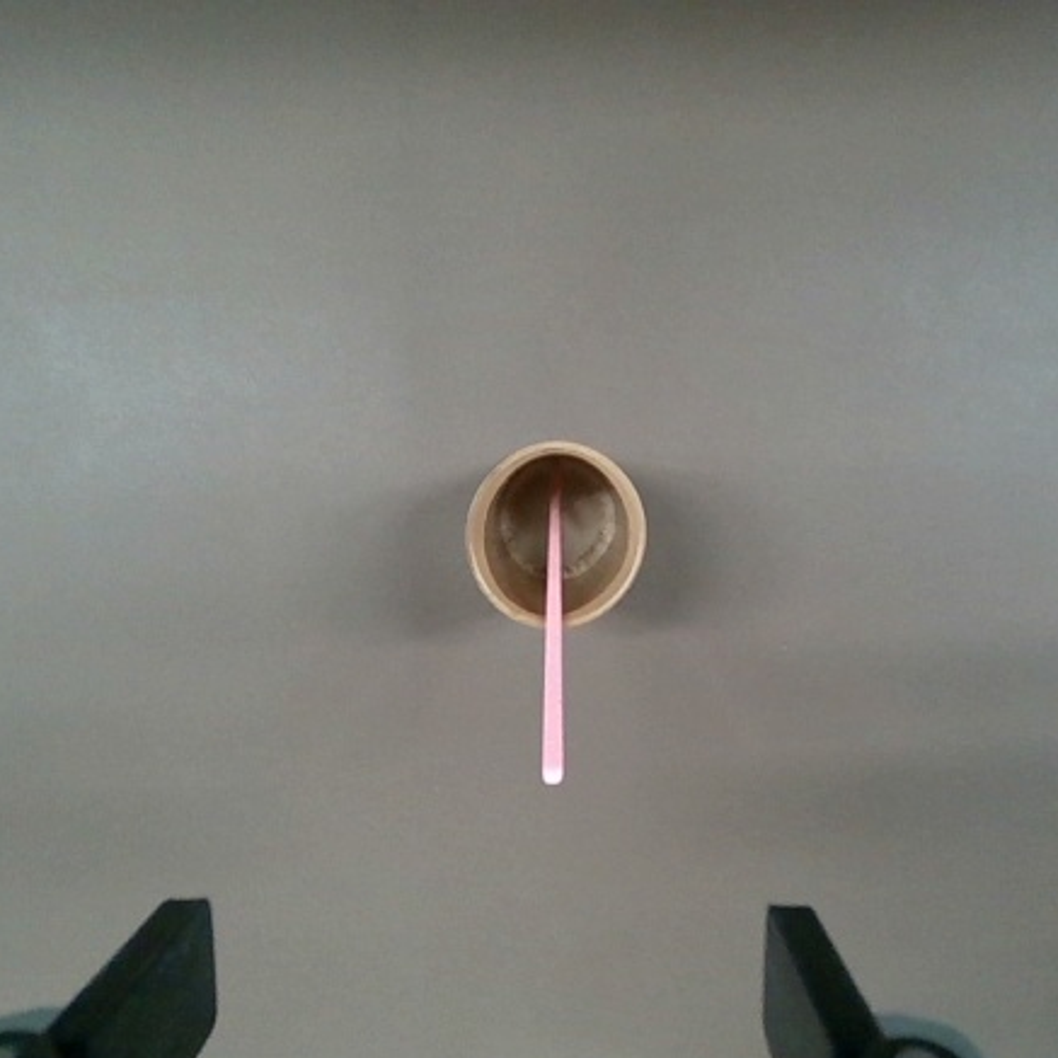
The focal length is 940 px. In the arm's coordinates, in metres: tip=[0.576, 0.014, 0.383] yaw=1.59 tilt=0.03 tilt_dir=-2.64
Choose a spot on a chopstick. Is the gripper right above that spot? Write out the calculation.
Chopstick: pixel (555, 691)
Going straight down, the gripper lands at: (545, 630)
Error right in the picture ≈ 0.008 m
Error up in the picture ≈ -0.003 m
Picture right, in the arm's axes = (cos(yaw), sin(yaw)) = (cos(1.59), sin(1.59)) = (-0.019, 1.000)
Picture up, in the arm's axes = (-sin(yaw), cos(yaw)) = (-1.000, -0.019)
Move = error right × picture right + error up × picture up = 0.008 × (-0.019, 1.000) + (-0.003) × (-1.000, -0.019) = (0.003, 0.008) m
New position = tip + move = (0.576, 0.014) + (0.003, 0.008) = (0.579, 0.022) m
Distance to move = √(0.003² + 0.008²) = 0.009 m
Lined up (within 0.02 m)? 0.009 < 0.02, so yes
